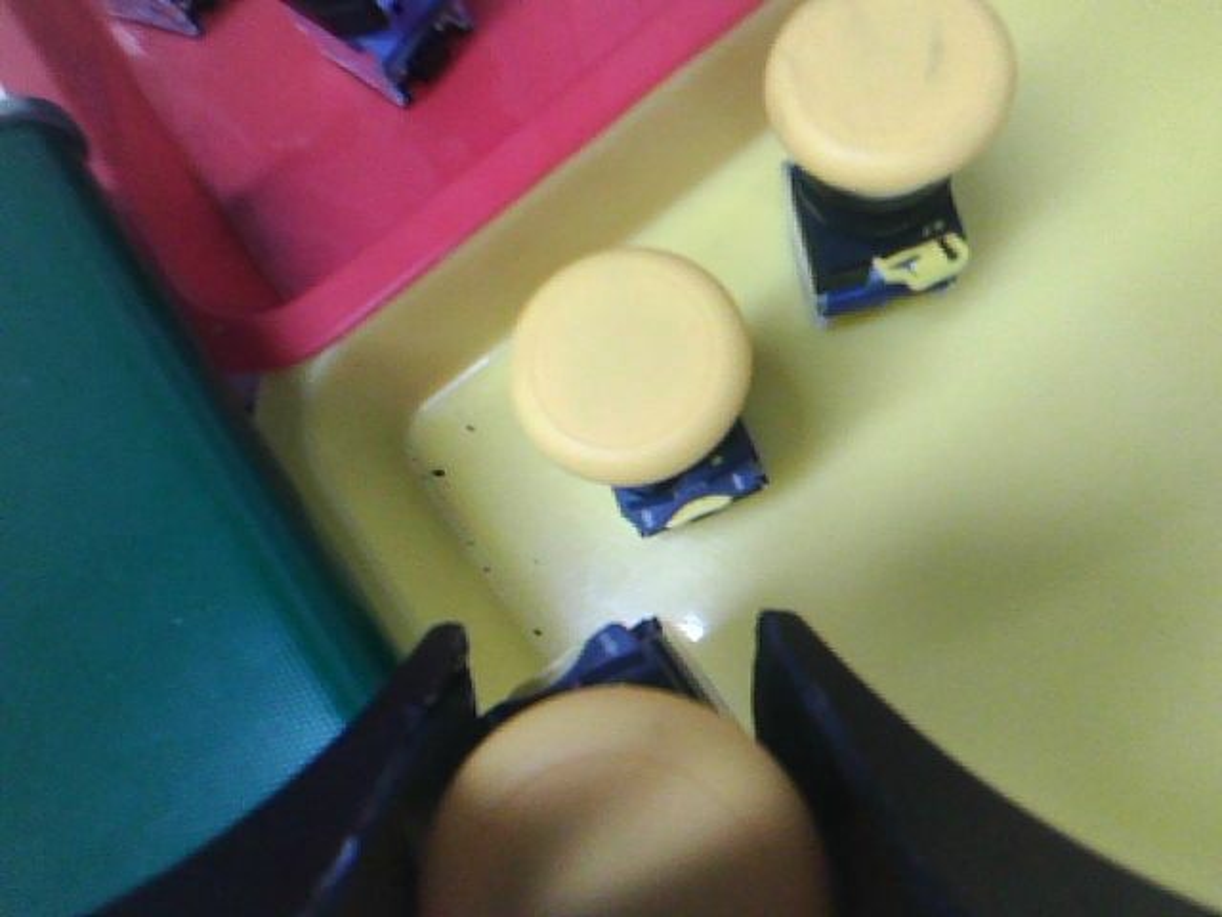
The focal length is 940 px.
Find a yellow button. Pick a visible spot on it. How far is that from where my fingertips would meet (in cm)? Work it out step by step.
Where the fingertips would meet: at (629, 695), depth ≈ 11.7 cm
Yellow button: at (631, 373), depth ≈ 14.5 cm
Ahead = object depth - fingertip depth = 14.5 - 11.7 = 2.8 cm
Right of the fingertips ≈ 0.1 cm
Down from the fingertips ≈ -4.2 cm
Distance = √(ahead² + right² + down²) = √(2.8² + 0.1² + (-4.2)²) = 5.0 cm
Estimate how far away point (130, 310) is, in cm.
18.0
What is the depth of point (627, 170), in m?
0.22
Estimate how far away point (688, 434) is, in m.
0.14
